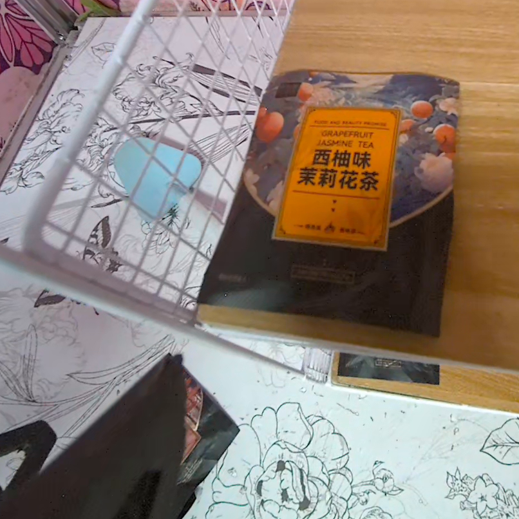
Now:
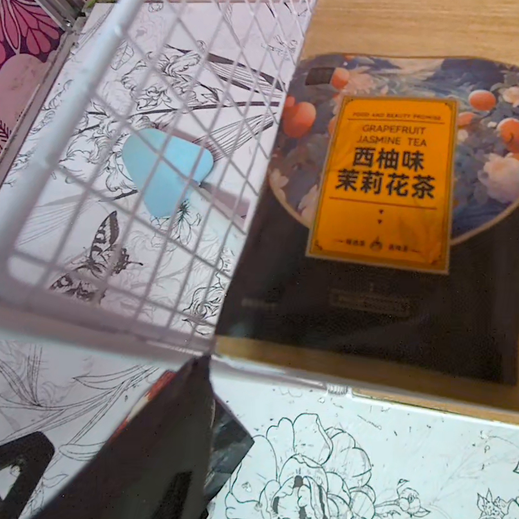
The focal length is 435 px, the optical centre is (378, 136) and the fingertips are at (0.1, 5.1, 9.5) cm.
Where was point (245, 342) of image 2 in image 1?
[221, 310]
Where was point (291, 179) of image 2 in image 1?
[261, 177]
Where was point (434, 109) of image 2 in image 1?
[382, 117]
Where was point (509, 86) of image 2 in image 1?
[445, 97]
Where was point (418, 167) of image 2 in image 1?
[365, 165]
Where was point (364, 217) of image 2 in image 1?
[321, 206]
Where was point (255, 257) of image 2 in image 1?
[231, 241]
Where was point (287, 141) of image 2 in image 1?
[259, 145]
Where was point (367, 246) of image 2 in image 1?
[322, 229]
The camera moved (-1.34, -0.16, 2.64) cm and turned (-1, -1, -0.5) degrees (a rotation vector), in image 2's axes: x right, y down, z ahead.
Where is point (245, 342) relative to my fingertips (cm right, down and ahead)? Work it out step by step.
Same point in image 1: (221, 310)
Lens distortion: small
Corrected for the turn = (221, 310) rotated by (1, 1, 0.5) degrees = (229, 299)
Shift in y = 299 - 342 = -43 px
Pixels from centre = 299 - 136 = 163 px
Depth = (focal length * move down - pixels from centre * move ahead) / shift = (435 * (-0.16) - 163 * 2.64) / (-43) = (-69.6 - 430.32) / (-43) = -499.92 / (-43) = 11.6 cm
Right of the camera ≈ -3.6 cm
Down from the camera ≈ 5.1 cm
Offset = (right, down, depth) - fingertips = (-3.6, 5.1, 11.6) - (0.1, 5.1, 9.5) = (-3.7, 0.0, 2.1) cm
Between the fingers? no
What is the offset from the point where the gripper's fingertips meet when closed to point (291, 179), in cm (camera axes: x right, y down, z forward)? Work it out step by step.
Same point in image 1: (261, 177)
Lens distortion: small
Corrected for the turn = (261, 177) rotated by (1, 1, 0.5) degrees = (269, 168)
Shift in x = 269 - 291 = -22 px
Pixels from centre = 269 - 378 = -109 px
Depth = (focal length * move right - pixels from centre * move ahead) / shift = (435 * (-1.34) - (-109) * 2.64) / (-22) = (-582.9 - (-287.76)) / (-22) = -295.14 / (-22) = 13.4 cm
Right of the camera = (x - centre x) * depth / focal length = (291 - 378) * 13.4 / 435 = -2.7 cm
Down from the camera = (y - centre y) * depth / focal length = (179 - 136) * 13.4 / 435 = 1.3 cm
Offset = (right, down, depth) - fingertips = (-2.7, 1.3, 13.4) - (0.1, 5.1, 9.5) = (-2.8, -3.8, 3.9) cm
Between the fingers? no
